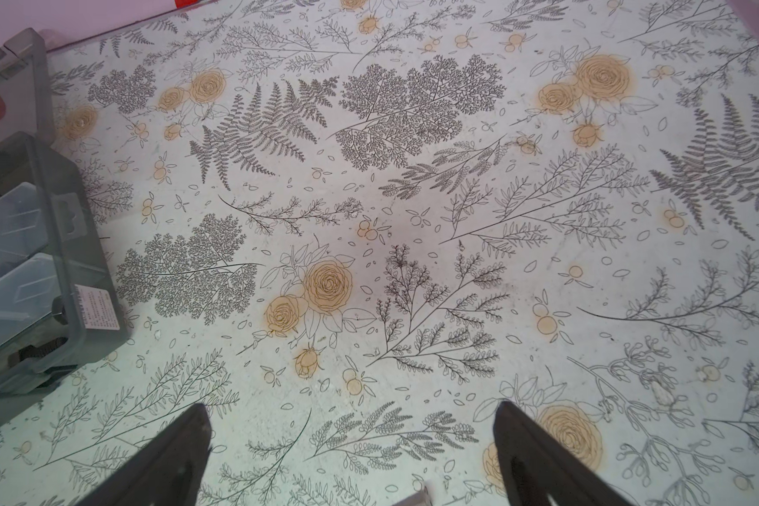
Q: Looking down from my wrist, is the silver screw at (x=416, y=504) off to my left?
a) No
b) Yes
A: a)
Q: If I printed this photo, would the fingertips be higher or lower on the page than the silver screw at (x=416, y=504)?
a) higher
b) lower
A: a)
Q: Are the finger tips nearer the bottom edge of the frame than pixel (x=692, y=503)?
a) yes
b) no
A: b)
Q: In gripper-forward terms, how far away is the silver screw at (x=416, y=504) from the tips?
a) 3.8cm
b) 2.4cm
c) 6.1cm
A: a)
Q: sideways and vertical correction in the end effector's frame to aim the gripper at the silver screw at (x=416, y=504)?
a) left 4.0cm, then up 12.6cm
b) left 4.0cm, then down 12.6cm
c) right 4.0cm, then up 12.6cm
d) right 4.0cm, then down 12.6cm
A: d)
